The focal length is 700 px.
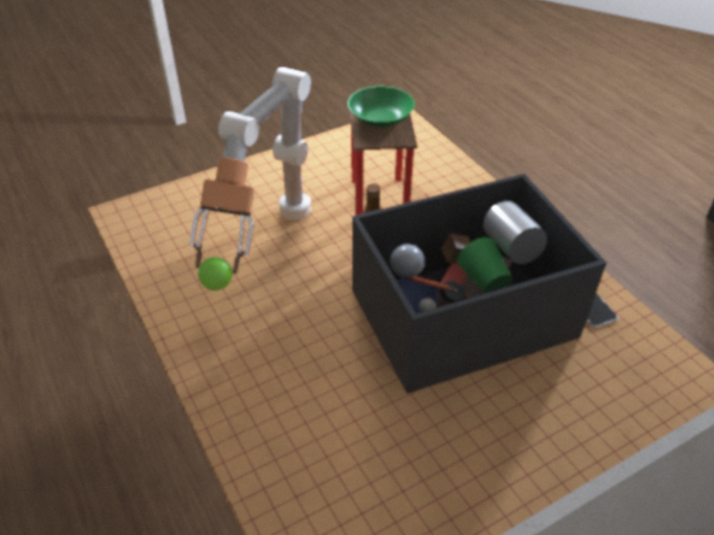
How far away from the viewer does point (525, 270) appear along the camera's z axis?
5.300 feet

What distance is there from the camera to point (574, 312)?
1411 millimetres

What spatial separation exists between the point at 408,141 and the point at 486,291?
413mm

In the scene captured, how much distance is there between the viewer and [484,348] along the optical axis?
1.377 meters

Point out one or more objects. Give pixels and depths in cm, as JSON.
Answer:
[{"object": "ball", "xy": [406, 261], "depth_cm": 137.3}, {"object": "cup", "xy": [484, 266], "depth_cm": 139.7}, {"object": "mug", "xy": [514, 233], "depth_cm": 137.3}, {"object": "bowl", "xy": [381, 105], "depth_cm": 169.5}]

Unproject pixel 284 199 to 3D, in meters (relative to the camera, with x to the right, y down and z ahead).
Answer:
(-0.182, -0.171, 1.764)

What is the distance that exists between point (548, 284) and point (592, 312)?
0.898 feet

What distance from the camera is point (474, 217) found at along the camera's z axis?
1.556 meters

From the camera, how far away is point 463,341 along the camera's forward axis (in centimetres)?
133.3

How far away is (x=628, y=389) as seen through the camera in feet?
4.571

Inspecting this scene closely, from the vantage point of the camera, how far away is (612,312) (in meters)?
1.528

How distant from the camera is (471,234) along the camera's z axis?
5.218ft

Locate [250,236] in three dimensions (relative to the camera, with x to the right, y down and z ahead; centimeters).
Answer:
(-22.6, -6.6, 148.9)

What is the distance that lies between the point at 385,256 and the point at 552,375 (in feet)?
1.396

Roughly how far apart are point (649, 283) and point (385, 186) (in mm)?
1292
